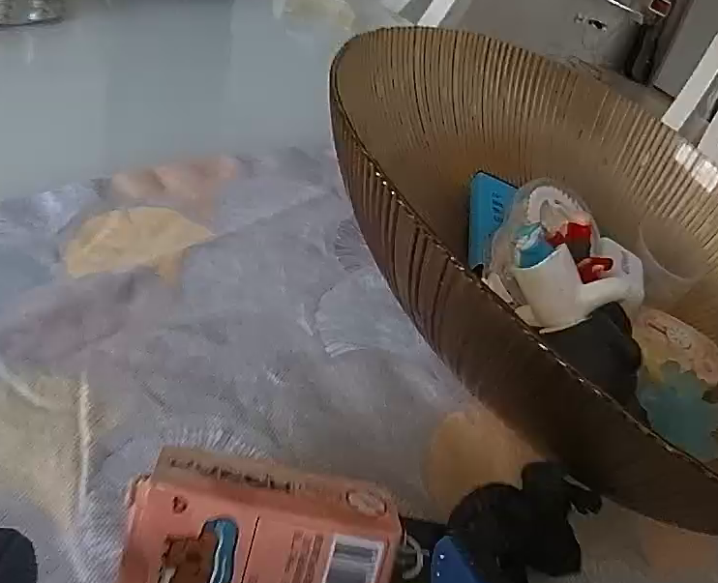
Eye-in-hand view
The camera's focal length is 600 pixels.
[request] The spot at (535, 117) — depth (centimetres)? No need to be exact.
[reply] Close to 31 centimetres.
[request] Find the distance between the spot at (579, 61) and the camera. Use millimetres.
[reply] Around 3823 millimetres.
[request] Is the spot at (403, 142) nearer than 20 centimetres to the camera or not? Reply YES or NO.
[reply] NO
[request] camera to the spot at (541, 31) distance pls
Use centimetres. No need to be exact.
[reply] Looks like 153 centimetres.
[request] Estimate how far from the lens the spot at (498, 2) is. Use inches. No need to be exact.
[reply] About 54 inches from the camera.
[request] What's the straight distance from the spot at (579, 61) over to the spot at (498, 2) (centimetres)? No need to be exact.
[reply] The distance is about 290 centimetres.
